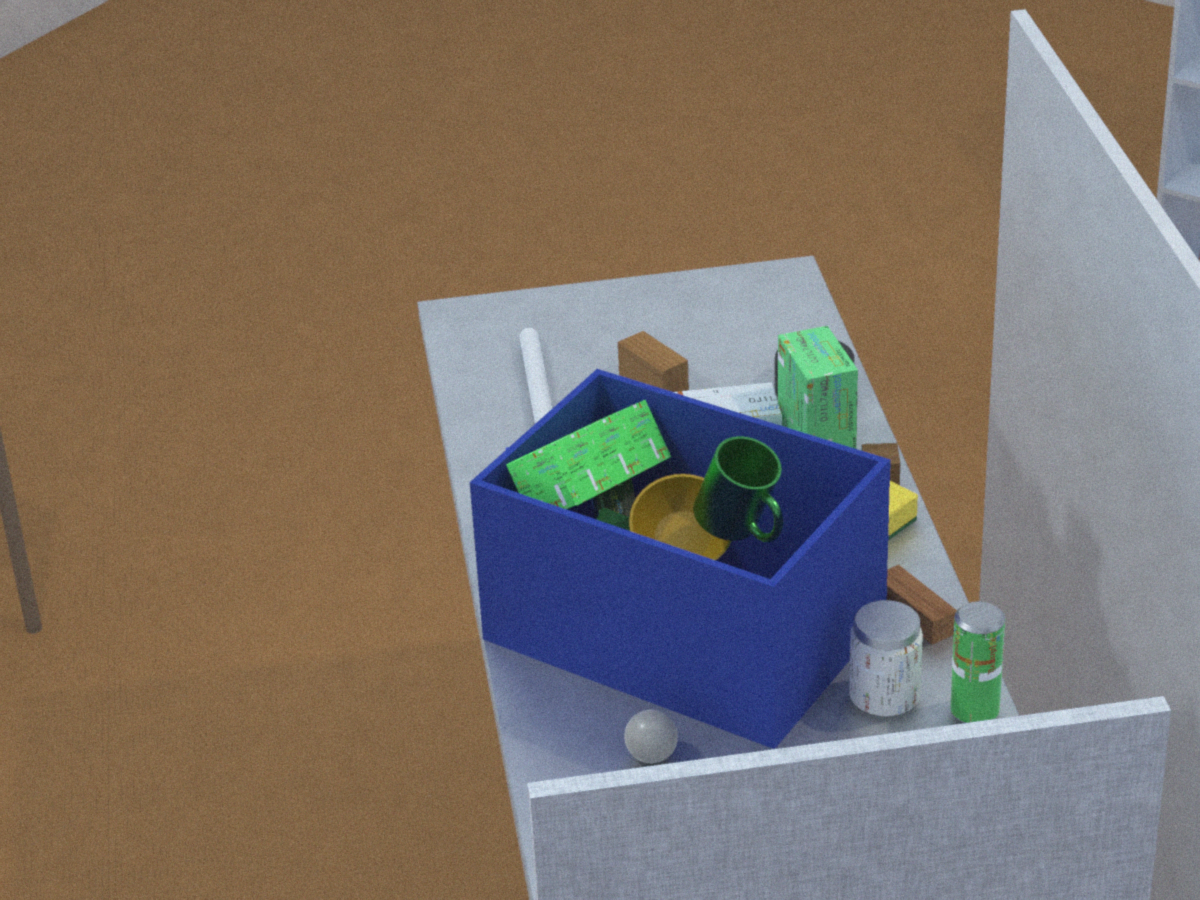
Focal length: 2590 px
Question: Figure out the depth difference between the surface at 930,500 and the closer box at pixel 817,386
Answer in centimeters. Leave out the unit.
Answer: 159

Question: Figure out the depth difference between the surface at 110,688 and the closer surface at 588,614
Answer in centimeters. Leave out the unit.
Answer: 149

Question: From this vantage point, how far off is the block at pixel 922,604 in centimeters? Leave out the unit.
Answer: 291

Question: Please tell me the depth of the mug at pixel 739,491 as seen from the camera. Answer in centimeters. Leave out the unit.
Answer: 277

